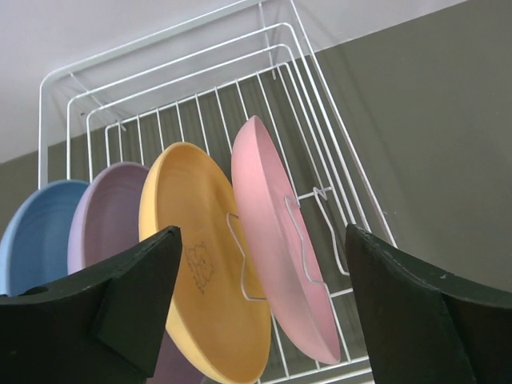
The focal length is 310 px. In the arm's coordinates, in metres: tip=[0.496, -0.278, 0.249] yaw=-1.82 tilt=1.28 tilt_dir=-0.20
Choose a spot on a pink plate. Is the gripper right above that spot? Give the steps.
Pink plate: pixel (299, 302)
Where the gripper would land: (270, 245)
Offset right in the image ≈ 0.013 m
Offset up in the image ≈ -0.029 m
Image right, in the arm's axes = (cos(yaw), sin(yaw)) = (cos(-1.82), sin(-1.82)) = (-0.247, -0.969)
Image up, in the arm's axes = (-sin(yaw), cos(yaw)) = (0.969, -0.247)
Move = offset right · image right + offset up · image up = 0.013 · (-0.247, -0.969) + (-0.029) · (0.969, -0.247) = (-0.031, -0.005) m
New position = tip + move = (0.496, -0.278) + (-0.031, -0.005) = (0.465, -0.283) m
Length of the move = √((-0.031)² + (-0.005)²) = 0.031 m
Lined up (within 0.02 m)? 0.031 ≥ 0.02, so no
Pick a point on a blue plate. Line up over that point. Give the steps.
Blue plate: pixel (34, 240)
Where the gripper would land: (270, 245)
Offset right in the image ≈ -0.192 m
Offset up in the image ≈ 0.019 m
Image right, in the arm's axes = (cos(yaw), sin(yaw)) = (cos(-1.82), sin(-1.82)) = (-0.247, -0.969)
Image up, in the arm's axes = (-sin(yaw), cos(yaw)) = (0.969, -0.247)
Move = offset right · image right + offset up · image up = -0.192 · (-0.247, -0.969) + 0.019 · (0.969, -0.247) = (0.066, 0.181) m
New position = tip + move = (0.496, -0.278) + (0.066, 0.181) = (0.562, -0.097) m
Length of the move = √(0.066² + 0.181²) = 0.193 m
Lined up before moving (within 0.02 m)? 0.193 ≥ 0.02, so no
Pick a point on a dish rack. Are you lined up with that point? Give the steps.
Dish rack: pixel (189, 82)
Where the gripper would land: (270, 245)
Offset right in the image ≈ -0.132 m
Offset up in the image ≈ 0.269 m
Image right, in the arm's axes = (cos(yaw), sin(yaw)) = (cos(-1.82), sin(-1.82)) = (-0.247, -0.969)
Image up, in the arm's axes = (-sin(yaw), cos(yaw)) = (0.969, -0.247)
Move = offset right · image right + offset up · image up = -0.132 · (-0.247, -0.969) + 0.269 · (0.969, -0.247) = (0.293, 0.061) m
New position = tip + move = (0.496, -0.278) + (0.293, 0.061) = (0.789, -0.217) m
Length of the move = √(0.293² + 0.061²) = 0.299 m
Lined up (within 0.02 m)? 0.299 ≥ 0.02, so no
